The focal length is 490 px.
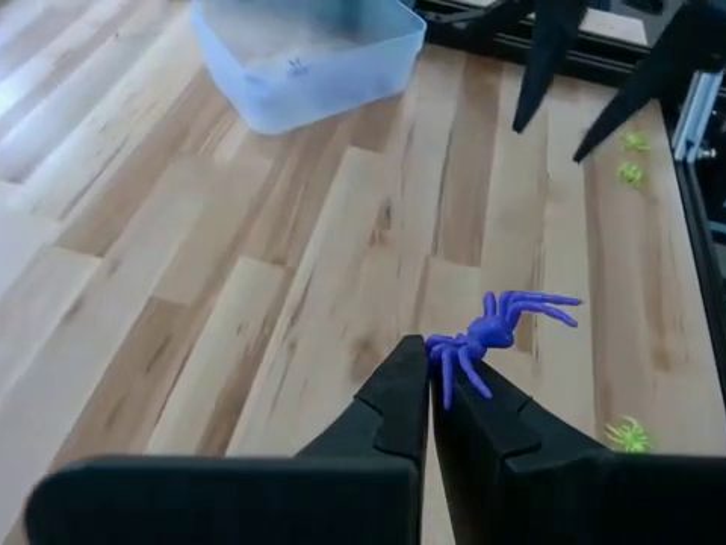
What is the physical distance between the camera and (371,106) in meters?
0.483

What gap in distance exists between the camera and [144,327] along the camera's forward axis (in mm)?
326

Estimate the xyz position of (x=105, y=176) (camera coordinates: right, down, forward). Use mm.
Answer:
(-205, -76, 399)

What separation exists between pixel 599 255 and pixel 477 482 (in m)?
0.377

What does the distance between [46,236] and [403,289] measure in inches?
10.21

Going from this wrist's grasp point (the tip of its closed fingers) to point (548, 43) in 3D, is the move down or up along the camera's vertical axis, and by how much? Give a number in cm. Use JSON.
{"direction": "up", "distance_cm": 12.9}

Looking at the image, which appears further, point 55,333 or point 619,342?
point 619,342

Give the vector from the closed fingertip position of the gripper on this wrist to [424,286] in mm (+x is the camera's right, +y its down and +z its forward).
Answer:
(31, -9, 256)

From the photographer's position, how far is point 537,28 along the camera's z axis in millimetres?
229

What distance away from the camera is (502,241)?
39.8cm

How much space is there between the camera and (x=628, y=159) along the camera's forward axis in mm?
475

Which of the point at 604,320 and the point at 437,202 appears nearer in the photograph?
the point at 604,320

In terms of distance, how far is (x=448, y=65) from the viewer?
540 mm

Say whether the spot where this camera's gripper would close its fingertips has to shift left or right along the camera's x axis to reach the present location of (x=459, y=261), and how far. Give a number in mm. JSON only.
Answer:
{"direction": "right", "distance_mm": 60}

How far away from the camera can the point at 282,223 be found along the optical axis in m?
0.388

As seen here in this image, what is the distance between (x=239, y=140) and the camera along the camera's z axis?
437mm

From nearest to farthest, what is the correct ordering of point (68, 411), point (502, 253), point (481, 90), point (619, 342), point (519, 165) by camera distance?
1. point (68, 411)
2. point (619, 342)
3. point (502, 253)
4. point (519, 165)
5. point (481, 90)

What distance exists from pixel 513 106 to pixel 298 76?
233 millimetres

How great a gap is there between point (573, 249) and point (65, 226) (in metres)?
0.394

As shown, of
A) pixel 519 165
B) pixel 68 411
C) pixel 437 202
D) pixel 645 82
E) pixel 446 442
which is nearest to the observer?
pixel 446 442

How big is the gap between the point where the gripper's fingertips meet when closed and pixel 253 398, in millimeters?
220

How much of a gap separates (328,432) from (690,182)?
52.9cm

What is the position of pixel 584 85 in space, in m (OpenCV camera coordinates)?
(0.253, -0.213, 0.546)

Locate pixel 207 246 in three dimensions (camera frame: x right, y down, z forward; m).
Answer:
(-0.114, -0.020, 0.368)

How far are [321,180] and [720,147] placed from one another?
49.0 cm

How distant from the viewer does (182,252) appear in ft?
1.193

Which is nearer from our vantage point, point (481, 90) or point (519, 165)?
point (519, 165)
